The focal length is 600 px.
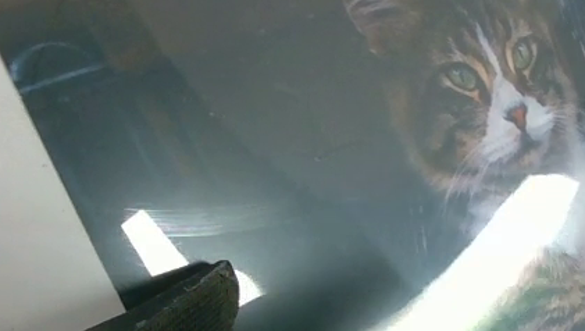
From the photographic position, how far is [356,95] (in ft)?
0.609

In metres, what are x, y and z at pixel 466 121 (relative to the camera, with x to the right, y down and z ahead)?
(0.061, -0.015, 0.204)

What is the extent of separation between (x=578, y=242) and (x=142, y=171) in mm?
165

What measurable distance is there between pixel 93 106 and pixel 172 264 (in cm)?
4.2

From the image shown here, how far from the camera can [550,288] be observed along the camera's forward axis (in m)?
0.211

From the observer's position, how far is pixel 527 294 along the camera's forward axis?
0.674ft

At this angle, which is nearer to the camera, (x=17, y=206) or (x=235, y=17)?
(x=17, y=206)

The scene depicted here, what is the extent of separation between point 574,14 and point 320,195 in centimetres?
14.8

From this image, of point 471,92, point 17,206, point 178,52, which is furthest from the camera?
point 471,92

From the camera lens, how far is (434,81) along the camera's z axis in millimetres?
200

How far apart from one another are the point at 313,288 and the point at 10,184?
0.077m

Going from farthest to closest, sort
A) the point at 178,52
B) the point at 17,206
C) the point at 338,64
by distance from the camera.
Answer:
the point at 338,64 > the point at 178,52 > the point at 17,206

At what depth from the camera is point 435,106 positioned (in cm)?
19.9

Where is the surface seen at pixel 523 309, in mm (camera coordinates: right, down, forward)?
(83, 52, 203)

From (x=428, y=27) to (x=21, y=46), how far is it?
12.0cm

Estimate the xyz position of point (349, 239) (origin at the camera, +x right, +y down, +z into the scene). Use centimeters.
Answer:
(1.7, 2.2, 17.7)

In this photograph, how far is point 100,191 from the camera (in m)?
0.151

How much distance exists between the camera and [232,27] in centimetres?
17.1

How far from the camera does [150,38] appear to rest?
161 mm

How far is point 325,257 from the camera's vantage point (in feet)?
0.568

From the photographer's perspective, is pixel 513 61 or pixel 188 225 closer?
pixel 188 225

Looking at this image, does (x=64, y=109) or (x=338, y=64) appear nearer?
(x=64, y=109)

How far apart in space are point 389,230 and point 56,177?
9.1 centimetres
